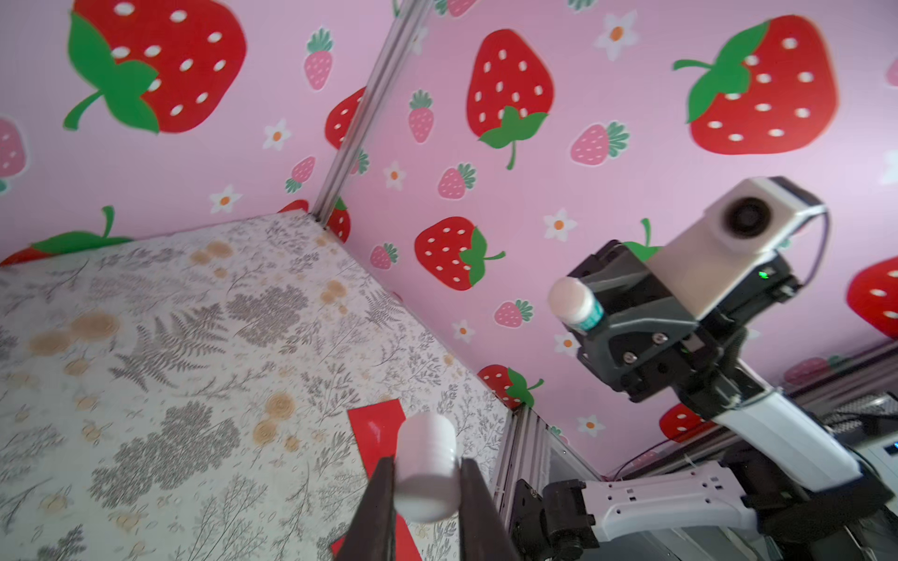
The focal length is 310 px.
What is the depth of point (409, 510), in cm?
8.2
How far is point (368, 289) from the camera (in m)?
0.720
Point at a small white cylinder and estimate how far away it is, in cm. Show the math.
Position in the image: (425, 482)
Endpoints: (395, 467), (459, 467)
Size in pixels = 459 - 395 = 64 px
Actual size: about 1.7 cm
Distance = focal length * actual size / size in pixels = 310 * 1.7 / 64 = 8.2 cm
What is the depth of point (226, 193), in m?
0.569
